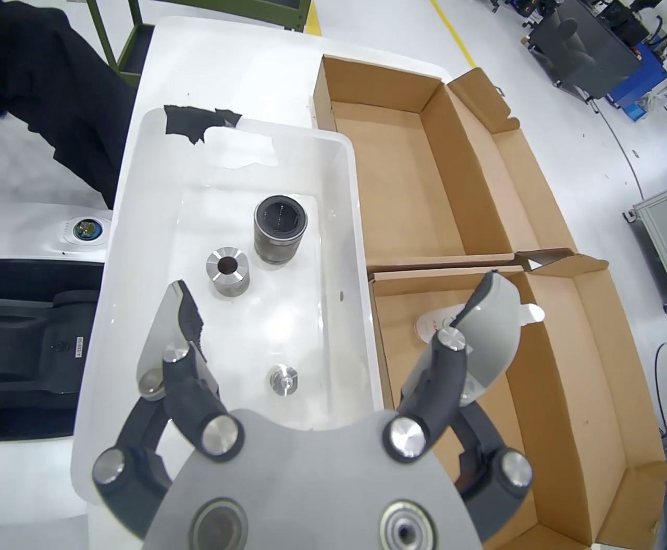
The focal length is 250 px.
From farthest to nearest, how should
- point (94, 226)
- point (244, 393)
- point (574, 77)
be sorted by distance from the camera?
point (574, 77) > point (94, 226) > point (244, 393)

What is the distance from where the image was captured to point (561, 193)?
5.352 feet

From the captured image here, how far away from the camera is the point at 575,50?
6.850 feet

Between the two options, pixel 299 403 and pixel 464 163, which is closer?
pixel 299 403

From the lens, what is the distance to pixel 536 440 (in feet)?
0.915

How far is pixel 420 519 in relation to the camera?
0.044 meters

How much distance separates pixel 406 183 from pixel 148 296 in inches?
14.50

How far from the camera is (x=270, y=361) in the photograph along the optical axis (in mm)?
261

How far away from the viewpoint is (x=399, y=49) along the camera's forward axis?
5.485 ft

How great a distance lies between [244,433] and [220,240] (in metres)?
0.263

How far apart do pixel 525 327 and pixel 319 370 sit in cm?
26.1

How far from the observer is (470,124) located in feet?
1.338

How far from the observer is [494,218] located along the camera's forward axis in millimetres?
328

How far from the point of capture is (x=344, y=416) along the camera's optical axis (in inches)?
9.46

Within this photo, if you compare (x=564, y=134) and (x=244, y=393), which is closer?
(x=244, y=393)

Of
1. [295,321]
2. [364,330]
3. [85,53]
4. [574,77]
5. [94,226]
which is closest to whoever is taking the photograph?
[364,330]

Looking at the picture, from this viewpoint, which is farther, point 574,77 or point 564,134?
point 574,77

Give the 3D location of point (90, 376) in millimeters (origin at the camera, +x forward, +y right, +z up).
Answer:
(151, -153, -74)

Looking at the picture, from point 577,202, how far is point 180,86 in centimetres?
239.8

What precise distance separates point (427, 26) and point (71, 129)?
261.6 centimetres

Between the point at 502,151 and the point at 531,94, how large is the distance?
2.485 metres

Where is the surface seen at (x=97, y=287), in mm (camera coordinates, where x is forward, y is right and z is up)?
(508, -488, -53)

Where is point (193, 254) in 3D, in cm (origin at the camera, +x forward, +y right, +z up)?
(27.6, -15.0, 0.8)
